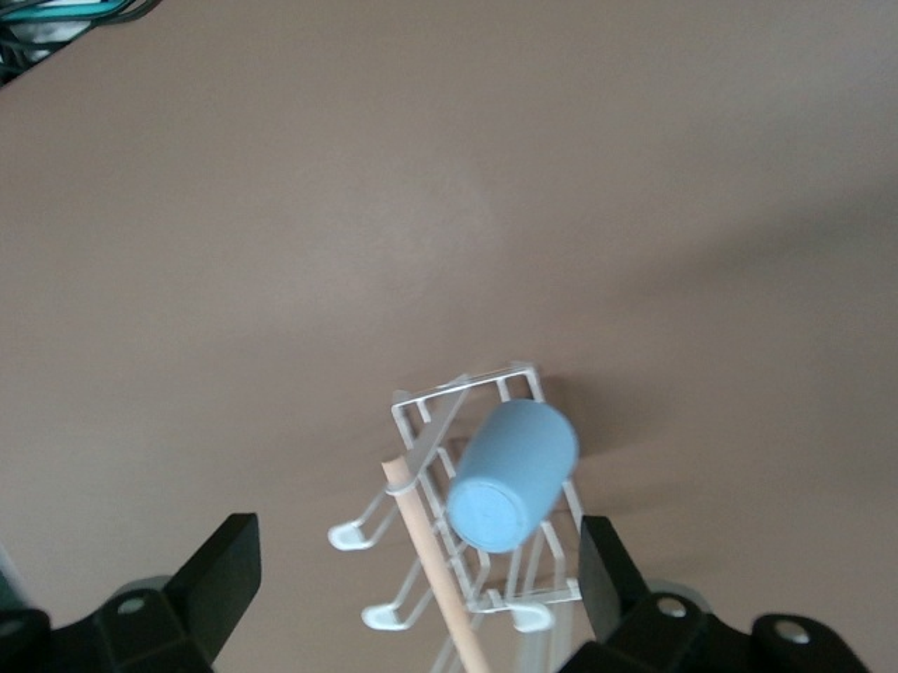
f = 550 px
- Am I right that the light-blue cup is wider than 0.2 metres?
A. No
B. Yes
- A. No
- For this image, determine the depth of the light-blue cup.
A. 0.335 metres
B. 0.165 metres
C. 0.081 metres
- A. 0.335 metres
